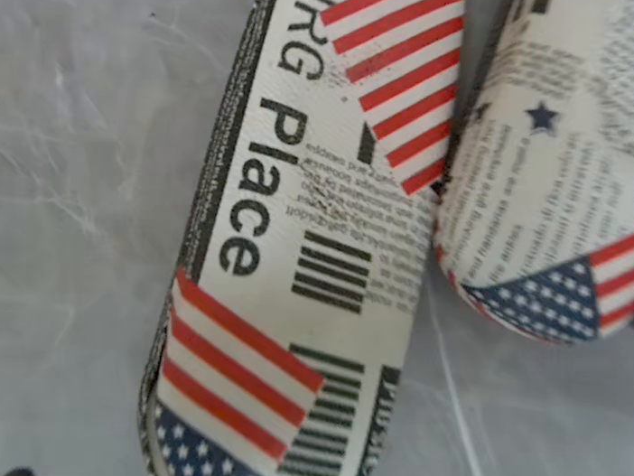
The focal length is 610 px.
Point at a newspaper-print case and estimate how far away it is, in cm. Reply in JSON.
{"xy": [293, 210], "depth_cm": 14.8}
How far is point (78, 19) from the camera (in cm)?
18.8
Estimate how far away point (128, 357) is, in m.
0.165
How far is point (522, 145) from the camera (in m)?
0.154
